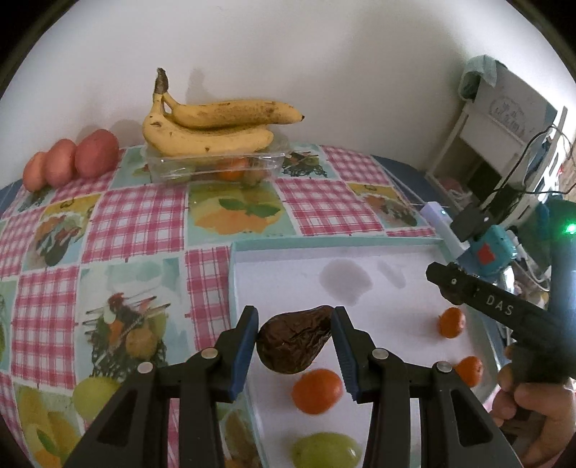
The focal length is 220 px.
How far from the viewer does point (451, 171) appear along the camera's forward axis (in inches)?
21.22

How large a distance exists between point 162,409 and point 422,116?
0.651 m

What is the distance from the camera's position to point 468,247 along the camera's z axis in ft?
1.018

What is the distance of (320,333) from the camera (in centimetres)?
10.8

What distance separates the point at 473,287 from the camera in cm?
12.2

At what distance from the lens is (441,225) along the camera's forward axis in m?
0.329

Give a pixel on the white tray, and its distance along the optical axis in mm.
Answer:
(396, 259), 257 mm

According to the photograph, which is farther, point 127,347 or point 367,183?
point 367,183

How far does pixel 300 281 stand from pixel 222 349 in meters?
0.130

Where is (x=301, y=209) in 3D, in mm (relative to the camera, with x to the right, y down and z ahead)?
(12, -53, 266)

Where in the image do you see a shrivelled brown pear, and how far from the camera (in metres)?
[293,342], 0.102 metres

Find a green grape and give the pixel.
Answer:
(326,450)

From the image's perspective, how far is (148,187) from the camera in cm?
23.5

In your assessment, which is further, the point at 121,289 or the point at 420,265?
the point at 420,265

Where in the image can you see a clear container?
(216, 164)

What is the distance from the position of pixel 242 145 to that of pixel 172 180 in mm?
99

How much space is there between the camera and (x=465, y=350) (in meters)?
0.201

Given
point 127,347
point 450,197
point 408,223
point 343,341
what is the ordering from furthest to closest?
point 450,197
point 408,223
point 127,347
point 343,341

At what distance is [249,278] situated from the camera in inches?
7.57

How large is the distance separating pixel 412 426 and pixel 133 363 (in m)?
0.252

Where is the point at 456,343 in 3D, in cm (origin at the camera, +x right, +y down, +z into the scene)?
(20.7, 11.4, 20.5)
